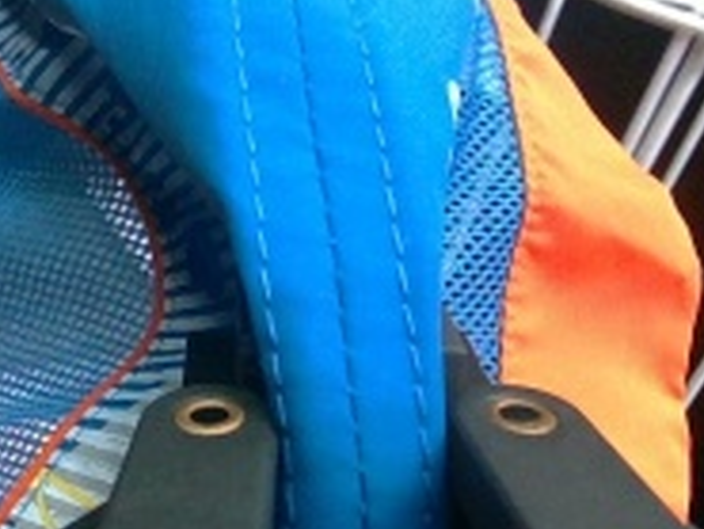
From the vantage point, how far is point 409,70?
0.290 ft

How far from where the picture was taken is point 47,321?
10.2cm

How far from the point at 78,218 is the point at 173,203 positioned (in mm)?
16

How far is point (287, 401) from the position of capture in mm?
78

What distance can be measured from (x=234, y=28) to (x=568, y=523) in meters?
0.056

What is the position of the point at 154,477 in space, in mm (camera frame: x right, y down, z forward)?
(-16, 17, 66)

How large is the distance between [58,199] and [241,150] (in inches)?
1.46

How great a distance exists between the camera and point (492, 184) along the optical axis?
11.5 cm

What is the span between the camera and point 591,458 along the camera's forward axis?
7.3 centimetres

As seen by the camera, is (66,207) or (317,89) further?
(66,207)

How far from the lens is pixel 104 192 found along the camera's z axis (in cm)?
10.3

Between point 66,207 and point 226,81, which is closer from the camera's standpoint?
point 226,81

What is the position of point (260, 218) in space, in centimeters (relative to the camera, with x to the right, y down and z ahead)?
(-0.9, -0.4, 8.0)

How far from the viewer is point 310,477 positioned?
77 mm

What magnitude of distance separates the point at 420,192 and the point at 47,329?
0.167 feet

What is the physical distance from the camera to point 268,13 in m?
0.086

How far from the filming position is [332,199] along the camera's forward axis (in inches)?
3.23

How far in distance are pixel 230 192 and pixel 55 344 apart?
3.6 centimetres

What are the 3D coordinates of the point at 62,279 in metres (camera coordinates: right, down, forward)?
(-0.037, 0.002, 0.103)
